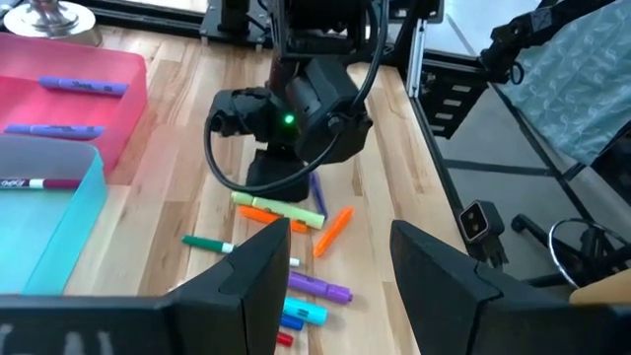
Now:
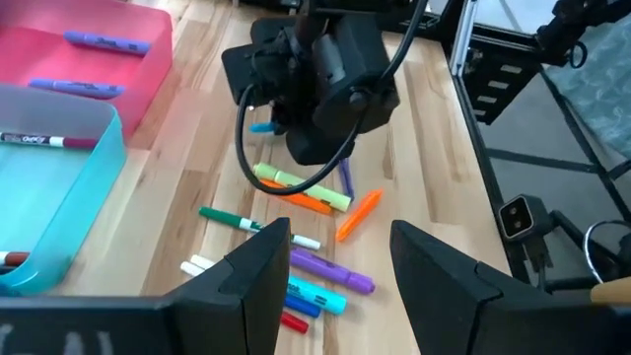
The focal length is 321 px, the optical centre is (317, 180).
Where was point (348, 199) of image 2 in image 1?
[322, 217]
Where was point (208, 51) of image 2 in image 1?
[181, 88]
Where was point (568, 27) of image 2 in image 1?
[505, 50]
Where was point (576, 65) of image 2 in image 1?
[516, 82]
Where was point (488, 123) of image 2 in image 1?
[448, 138]
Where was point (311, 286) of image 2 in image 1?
[293, 301]
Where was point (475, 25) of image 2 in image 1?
[425, 51]
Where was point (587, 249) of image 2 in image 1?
[552, 248]
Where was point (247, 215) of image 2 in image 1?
[229, 240]
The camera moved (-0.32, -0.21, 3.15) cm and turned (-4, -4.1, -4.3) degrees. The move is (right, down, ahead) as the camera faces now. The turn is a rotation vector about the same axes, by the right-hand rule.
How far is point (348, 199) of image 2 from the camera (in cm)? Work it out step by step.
Match in image 1: (322, 217)
Lens distortion: small
Without the rotation = (322, 217) rotated by (4, 4.1, 4.3) degrees = (343, 196)
Shift in x = 343 - 348 = -5 px, too small to triangulate
Depth: about 38.0 cm
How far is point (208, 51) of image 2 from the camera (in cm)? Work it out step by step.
Match in image 1: (181, 88)
Lens distortion: small
Without the rotation = (181, 88) rotated by (4, 4.1, 4.3) degrees = (212, 57)
Shift in y = 57 - 51 = 6 px, too small to triangulate
Depth: about 50.9 cm
